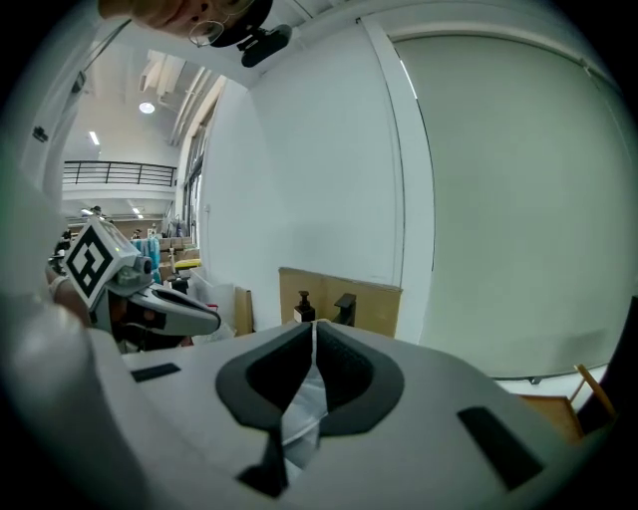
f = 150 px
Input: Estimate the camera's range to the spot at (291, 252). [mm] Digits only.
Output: 766
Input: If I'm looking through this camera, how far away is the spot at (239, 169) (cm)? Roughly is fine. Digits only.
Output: 105
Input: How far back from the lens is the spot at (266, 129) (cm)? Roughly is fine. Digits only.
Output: 84
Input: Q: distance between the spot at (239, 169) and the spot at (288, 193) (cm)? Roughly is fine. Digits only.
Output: 68
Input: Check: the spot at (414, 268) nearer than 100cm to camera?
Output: Yes.
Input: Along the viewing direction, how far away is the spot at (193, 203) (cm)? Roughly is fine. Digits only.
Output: 305
